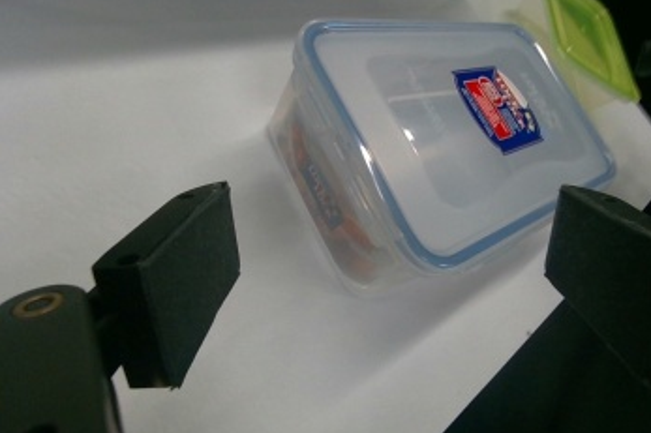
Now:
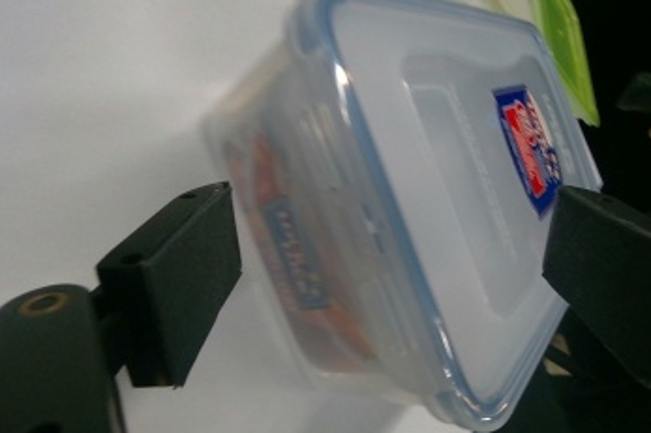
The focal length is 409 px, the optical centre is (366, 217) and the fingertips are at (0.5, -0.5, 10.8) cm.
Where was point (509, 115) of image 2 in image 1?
[470, 86]
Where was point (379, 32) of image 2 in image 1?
[350, 48]
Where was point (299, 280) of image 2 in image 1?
[325, 209]
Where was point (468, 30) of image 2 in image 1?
[432, 40]
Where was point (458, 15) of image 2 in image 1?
[425, 28]
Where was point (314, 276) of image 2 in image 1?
[332, 202]
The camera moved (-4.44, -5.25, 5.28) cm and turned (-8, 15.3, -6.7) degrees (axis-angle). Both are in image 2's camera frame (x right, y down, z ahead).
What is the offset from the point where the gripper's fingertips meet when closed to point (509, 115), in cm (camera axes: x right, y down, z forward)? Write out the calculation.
In image 1: (470, 86)
Lens distortion: small
Corrected for the turn = (470, 86) rotated by (8, -15.3, 6.7) degrees = (379, 33)
Parallax in x = 379 − 509 = -130 px
Pixels from centre = 379 − 366 = 13 px
Depth = (focal length × move right − pixels from centre × move ahead) ÷ parallax = (409 × (-4.44) − 13 × 5.28) ÷ (-130) = (-1815.96 − 68.64) ÷ (-130) = -1884.6 ÷ (-130) = 14.5 cm
Right of the camera = (x − centre x) × depth ÷ focal length = (509 − 366) × 14.5 ÷ 409 = 5.1 cm
Down from the camera = (y − centre y) × depth ÷ focal length = (115 − 217) × 14.5 ÷ 409 = -3.6 cm
Offset = (right, down, depth) − fingertips = (5.1, -3.6, 14.5) − (0.5, -0.5, 10.8) = (4.6, -3.1, 3.7) cm
Between the fingers? no
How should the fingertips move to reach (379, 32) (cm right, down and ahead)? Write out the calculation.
In image 1: (350, 48)
Lens distortion: small
Corrected for the turn = (350, 48) rotated by (8, -15.3, 6.7) degrees = (258, -40)
Parallax in x = 258 − 379 = -121 px
Pixels from centre = 258 − 366 = -108 px
Depth = (focal length × move right − pixels from centre × move ahead) ÷ parallax = (409 × (-4.44) − (-108) × 5.28) ÷ (-121) = (-1815.96 − (-570.24)) ÷ (-121) = -1245.72 ÷ (-121) = 10.3 cm
Right of the camera = (x − centre x) × depth ÷ focal length = (379 − 366) × 10.3 ÷ 409 = 0.3 cm
Down from the camera = (y − centre y) × depth ÷ focal length = (32 − 217) × 10.3 ÷ 409 = -4.7 cm
Offset = (right, down, depth) − fingertips = (0.3, -4.7, 10.3) − (0.5, -0.5, 10.8) = (-0.2, -4.2, -0.5) cm
Between the fingers? no
